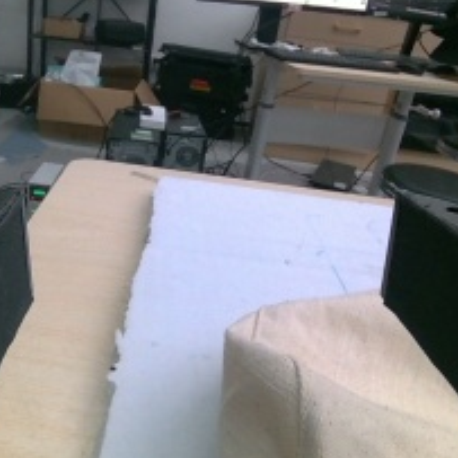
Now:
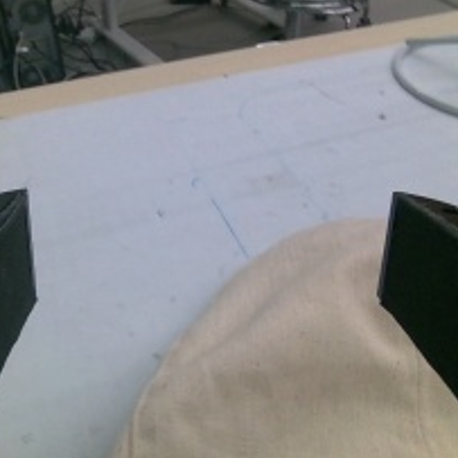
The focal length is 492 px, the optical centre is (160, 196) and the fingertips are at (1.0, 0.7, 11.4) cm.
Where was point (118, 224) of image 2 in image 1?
[252, 257]
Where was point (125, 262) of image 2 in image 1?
[252, 279]
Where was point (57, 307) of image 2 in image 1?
[194, 287]
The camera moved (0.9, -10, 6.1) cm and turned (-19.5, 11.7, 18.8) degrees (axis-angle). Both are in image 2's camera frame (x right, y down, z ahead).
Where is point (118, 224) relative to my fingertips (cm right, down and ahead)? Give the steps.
In image 1: (252, 257)
Lens distortion: small
Corrected for the turn = (252, 257) rotated by (19.5, -11.7, -18.8) degrees = (139, 74)
Parallax in y = 74 - 224 = -150 px
Pixels from centre = 74 - 196 = -122 px
Depth = (focal length × move down - pixels from centre × move ahead) / parallax = (492 × (-10) - (-122) × 6.1) / (-150) = (-4920 - (-744.2)) / (-150) = -4175.8 / (-150) = 27.8 cm
Right of the camera = (x - centre x) × depth / focal length = (118 - 160) × 27.8 / 492 = -2.4 cm
Down from the camera = (y - centre y) × depth / focal length = (224 - 196) × 27.8 / 492 = 1.6 cm
From the fingertips = (right, down, depth) - fingertips = (-2.4, 1.6, 27.8) - (1.0, 0.7, 11.4) = (-3.4, 0.9, 16.4) cm
Between the fingers? no
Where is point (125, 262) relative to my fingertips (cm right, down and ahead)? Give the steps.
In image 1: (252, 279)
Lens distortion: small
Corrected for the turn = (252, 279) rotated by (19.5, -11.7, -18.8) degrees = (146, 95)
Parallax in y = 95 - 262 = -167 px
Pixels from centre = 95 - 196 = -101 px
Depth = (focal length × move down - pixels from centre × move ahead) / parallax = (492 × (-10) - (-101) × 6.1) / (-167) = (-4920 - (-616.1)) / (-167) = -4303.9 / (-167) = 25.8 cm
Right of the camera = (x - centre x) × depth / focal length = (125 - 160) × 25.8 / 492 = -1.8 cm
Down from the camera = (y - centre y) × depth / focal length = (262 - 196) × 25.8 / 492 = 3.5 cm
From the fingertips = (right, down, depth) - fingertips = (-1.8, 3.5, 25.8) - (1.0, 0.7, 11.4) = (-2.8, 2.8, 14.4) cm
Between the fingers? no
